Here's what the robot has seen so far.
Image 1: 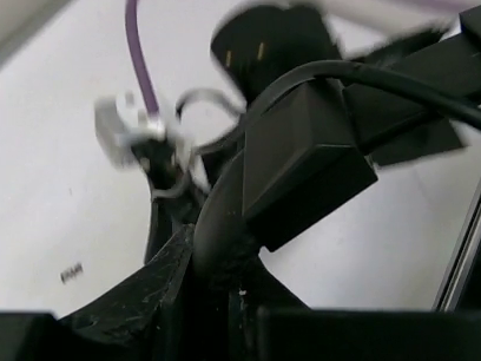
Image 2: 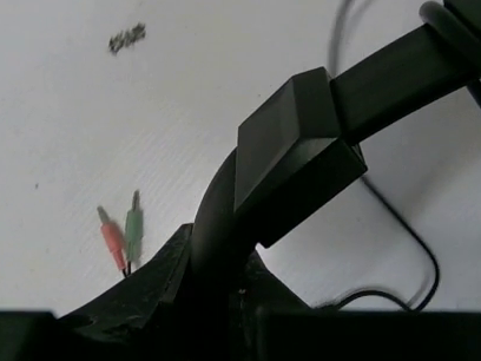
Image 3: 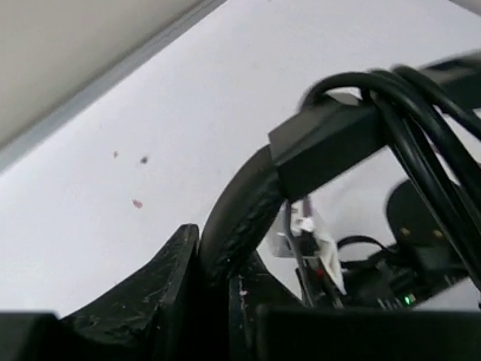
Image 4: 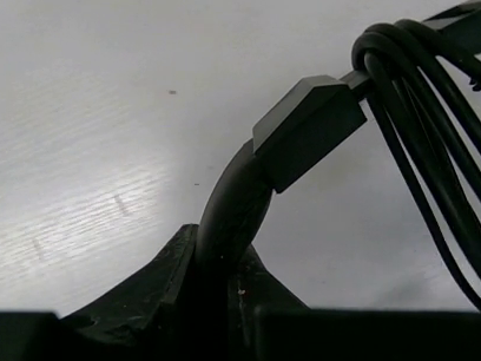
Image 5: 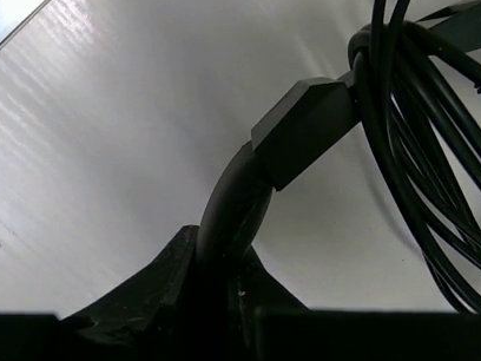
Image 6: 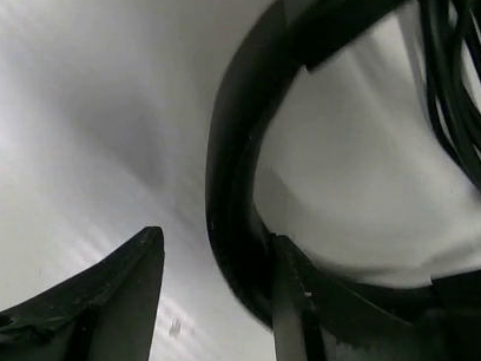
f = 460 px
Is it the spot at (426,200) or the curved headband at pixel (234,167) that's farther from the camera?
The spot at (426,200)
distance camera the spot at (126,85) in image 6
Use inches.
Approximately 5.6 inches
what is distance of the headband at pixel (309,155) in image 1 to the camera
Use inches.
Approximately 3.3 inches
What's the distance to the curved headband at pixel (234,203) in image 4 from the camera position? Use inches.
Approximately 4.2 inches
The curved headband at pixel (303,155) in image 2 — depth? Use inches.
Approximately 3.2 inches
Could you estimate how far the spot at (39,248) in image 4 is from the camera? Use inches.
Approximately 12.4 inches
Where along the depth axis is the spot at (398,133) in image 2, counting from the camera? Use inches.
Approximately 11.4 inches
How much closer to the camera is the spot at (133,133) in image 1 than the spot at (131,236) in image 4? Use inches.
1.8 inches
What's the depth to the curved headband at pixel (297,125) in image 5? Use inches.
Approximately 3.9 inches
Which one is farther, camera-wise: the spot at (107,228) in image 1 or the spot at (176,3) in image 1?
The spot at (176,3) in image 1
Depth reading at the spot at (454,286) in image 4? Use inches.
Approximately 13.6 inches
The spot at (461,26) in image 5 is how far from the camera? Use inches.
Approximately 4.0 inches
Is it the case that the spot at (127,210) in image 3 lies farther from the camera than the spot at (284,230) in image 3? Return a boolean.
True
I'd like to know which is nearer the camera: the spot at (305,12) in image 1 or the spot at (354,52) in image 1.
The spot at (305,12) in image 1
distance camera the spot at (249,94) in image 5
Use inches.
Approximately 7.0 inches
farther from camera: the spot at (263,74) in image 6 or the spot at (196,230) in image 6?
The spot at (196,230) in image 6
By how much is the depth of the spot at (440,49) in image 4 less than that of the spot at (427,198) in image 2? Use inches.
7.4 inches
